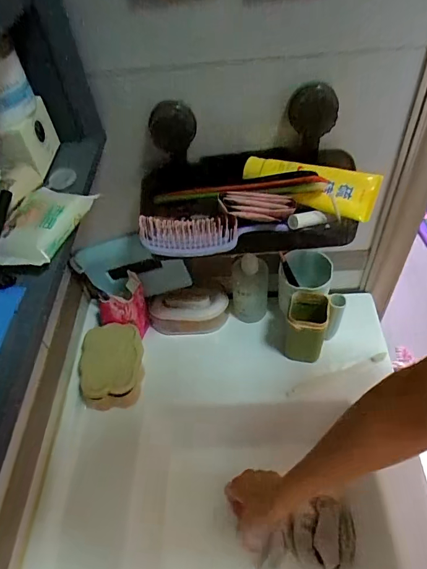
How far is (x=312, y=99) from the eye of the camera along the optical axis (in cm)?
42.1

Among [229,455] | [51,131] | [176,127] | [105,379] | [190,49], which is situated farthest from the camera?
[229,455]

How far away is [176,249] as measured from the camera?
0.45m

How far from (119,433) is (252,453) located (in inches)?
8.40

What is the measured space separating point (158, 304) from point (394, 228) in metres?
0.39

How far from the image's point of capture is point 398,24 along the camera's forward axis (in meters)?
0.38

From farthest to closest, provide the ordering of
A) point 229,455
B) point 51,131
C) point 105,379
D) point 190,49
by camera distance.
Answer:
point 229,455
point 105,379
point 51,131
point 190,49

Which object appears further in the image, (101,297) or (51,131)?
(101,297)

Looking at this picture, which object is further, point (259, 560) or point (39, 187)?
point (259, 560)

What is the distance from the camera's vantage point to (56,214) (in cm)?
34.9

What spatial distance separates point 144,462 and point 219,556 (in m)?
0.18

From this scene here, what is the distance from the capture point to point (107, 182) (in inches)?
24.99

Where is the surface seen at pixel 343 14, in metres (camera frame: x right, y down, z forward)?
(0.106, -0.220, 0.330)

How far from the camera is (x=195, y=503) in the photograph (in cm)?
64.0

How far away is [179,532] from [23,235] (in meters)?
0.52

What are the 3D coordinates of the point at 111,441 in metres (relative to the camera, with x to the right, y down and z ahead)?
(-0.157, 0.243, 0.626)

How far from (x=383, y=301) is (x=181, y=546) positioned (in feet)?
1.75

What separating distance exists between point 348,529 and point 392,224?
0.44 meters

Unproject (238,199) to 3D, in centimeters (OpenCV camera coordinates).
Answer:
(2.8, -9.6, 45.7)

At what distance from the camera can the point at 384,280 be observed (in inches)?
27.58

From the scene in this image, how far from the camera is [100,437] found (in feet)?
2.04

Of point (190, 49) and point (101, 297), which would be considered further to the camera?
point (101, 297)

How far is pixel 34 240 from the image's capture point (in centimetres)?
33.5
